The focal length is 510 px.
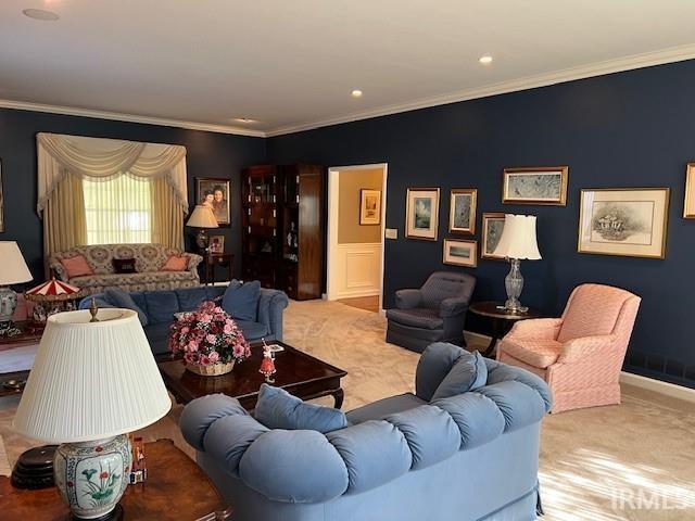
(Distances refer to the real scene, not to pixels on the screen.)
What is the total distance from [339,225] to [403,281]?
201cm

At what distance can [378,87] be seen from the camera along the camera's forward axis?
5.75 metres

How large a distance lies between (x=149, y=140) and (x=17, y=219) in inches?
89.6

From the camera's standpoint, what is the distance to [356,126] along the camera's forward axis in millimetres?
7566

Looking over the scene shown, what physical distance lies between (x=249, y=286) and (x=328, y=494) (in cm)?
361

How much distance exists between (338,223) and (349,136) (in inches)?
58.6

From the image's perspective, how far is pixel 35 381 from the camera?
1.25 meters

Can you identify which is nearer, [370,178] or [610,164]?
[610,164]

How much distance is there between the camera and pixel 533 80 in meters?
5.18

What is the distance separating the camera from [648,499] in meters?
2.79

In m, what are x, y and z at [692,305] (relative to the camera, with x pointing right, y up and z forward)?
(2.86, -0.37, 4.25)

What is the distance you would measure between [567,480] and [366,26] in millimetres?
3297

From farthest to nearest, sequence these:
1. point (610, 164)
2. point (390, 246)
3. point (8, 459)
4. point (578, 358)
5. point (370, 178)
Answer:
point (370, 178), point (390, 246), point (610, 164), point (578, 358), point (8, 459)

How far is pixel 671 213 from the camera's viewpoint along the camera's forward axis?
4316mm

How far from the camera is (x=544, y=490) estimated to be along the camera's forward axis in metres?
2.87

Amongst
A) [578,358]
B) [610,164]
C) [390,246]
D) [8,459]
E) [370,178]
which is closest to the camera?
[8,459]

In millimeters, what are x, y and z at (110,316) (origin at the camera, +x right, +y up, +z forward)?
(-642, -151, 1388)

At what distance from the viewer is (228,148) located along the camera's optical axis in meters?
9.20

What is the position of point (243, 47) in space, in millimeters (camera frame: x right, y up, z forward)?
(-875, 1800, 4328)

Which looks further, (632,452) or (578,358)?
(578,358)

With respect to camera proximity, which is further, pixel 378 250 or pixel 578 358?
pixel 378 250

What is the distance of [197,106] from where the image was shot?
7.16 metres

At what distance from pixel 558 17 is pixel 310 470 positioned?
11.2ft
